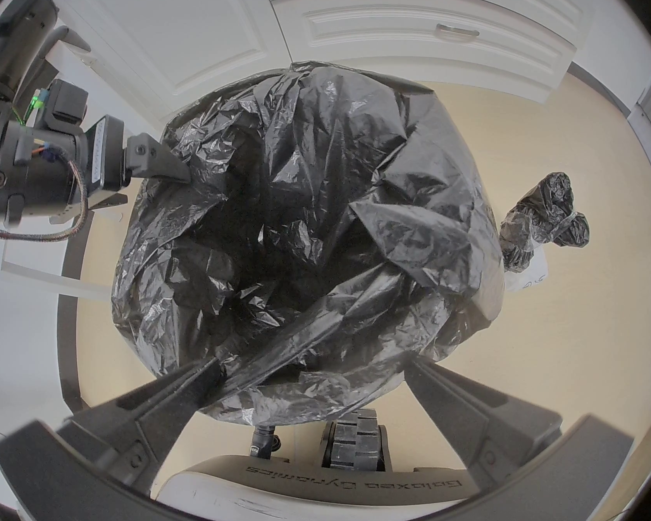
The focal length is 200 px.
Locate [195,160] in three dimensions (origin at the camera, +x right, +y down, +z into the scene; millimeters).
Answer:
(-106, -83, 134)

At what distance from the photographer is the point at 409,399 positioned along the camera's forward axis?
26.9cm

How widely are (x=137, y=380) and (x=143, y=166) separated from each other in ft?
1.949

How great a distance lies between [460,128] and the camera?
363mm

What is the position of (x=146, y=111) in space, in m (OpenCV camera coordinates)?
(-0.486, -0.420, 0.342)

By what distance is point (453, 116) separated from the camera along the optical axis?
373mm

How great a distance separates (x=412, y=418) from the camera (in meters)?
0.260

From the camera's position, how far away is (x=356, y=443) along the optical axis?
172mm

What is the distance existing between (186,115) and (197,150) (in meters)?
0.042

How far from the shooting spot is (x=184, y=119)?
128 mm

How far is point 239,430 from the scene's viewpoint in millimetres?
288

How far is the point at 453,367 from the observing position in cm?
27.0

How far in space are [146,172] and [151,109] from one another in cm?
66.2

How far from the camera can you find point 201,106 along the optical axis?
0.419ft

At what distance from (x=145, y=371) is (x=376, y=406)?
53.9cm

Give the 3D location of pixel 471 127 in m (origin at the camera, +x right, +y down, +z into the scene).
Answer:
(0.349, -0.307, 0.361)

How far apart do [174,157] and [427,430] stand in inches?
18.82
